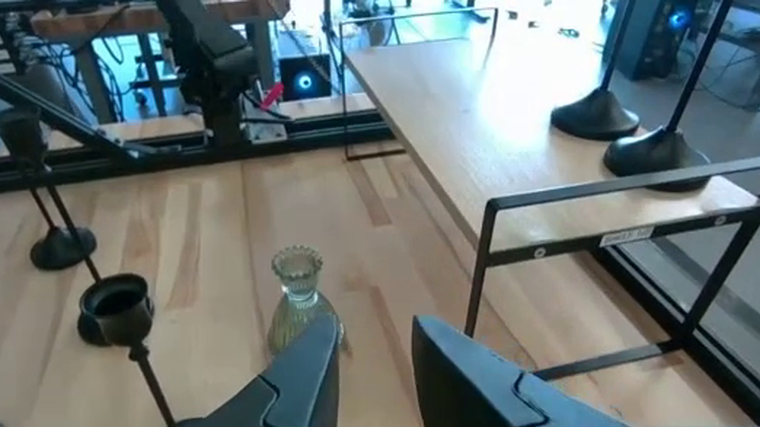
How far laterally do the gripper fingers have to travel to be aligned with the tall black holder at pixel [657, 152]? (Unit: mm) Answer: Right by 207 millimetres
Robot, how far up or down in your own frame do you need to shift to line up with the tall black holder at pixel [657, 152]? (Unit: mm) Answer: Up by 11 millimetres
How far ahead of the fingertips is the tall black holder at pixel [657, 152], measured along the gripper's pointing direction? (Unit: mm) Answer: 232 millimetres
